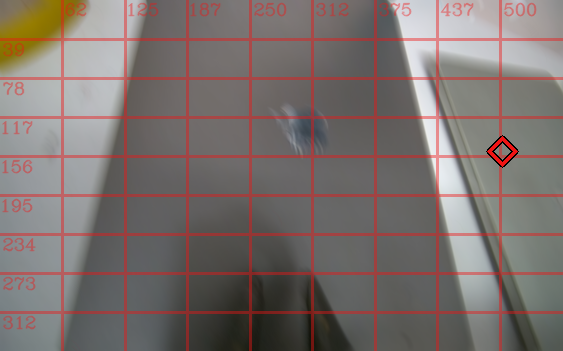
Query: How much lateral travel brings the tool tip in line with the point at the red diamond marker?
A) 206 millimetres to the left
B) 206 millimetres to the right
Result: B)
